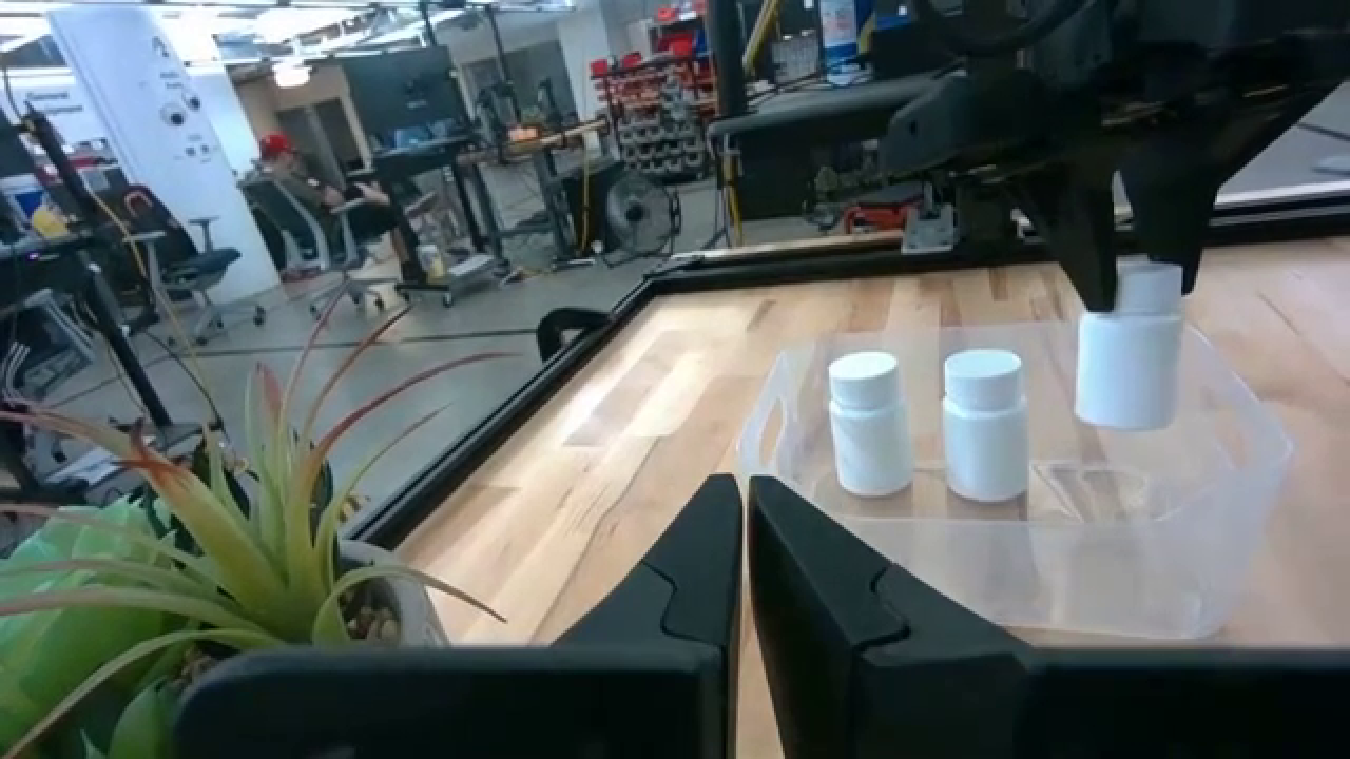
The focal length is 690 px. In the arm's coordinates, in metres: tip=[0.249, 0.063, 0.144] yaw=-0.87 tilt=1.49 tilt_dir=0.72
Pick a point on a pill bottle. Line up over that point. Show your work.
Pill bottle: pixel (1131, 336)
Going straight down, the gripper lands: below the picture
Gap right in the picture ~ 0.170 m
Gap up in the picture ~ 0.178 m
Picture right, in the arm's axes = (cos(yaw), sin(yaw)) = (cos(-0.87), sin(-0.87)) = (0.645, -0.764)
Picture up, in the arm's axes = (-sin(yaw), cos(yaw)) = (0.764, 0.645)
Move = gap right * picture right + gap up * picture up = 0.170 * (0.645, -0.764) + 0.178 * (0.764, 0.645) = (0.246, -0.015) m
Target = tip + move = (0.249, 0.063) + (0.246, -0.015) = (0.495, 0.048) m
Distance to move = sqrt(0.246**2 + (-0.015)**2) = 0.246 m
Lined up before moving (within 0.02 m)? 0.246 >= 0.02, so no
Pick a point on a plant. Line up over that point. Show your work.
Plant: pixel (256, 591)
Going straight down, the gripper lands: below the picture
Gap right in the picture ~ -0.102 m
Gap up in the picture ~ 0.018 m
Picture right, in the arm's axes = (cos(yaw), sin(yaw)) = (cos(-0.87), sin(-0.87)) = (0.645, -0.764)
Picture up, in the arm's axes = (-sin(yaw), cos(yaw)) = (0.764, 0.645)
Move = gap right * picture right + gap up * picture up = -0.102 * (0.645, -0.764) + 0.018 * (0.764, 0.645) = (-0.052, 0.090) m
Target = tip + move = (0.249, 0.063) + (-0.052, 0.090) = (0.197, 0.153) m
Distance to move = sqrt((-0.052)**2 + 0.090**2) = 0.104 m
Lined up before moving (within 0.02 m)? 0.104 >= 0.02, so no
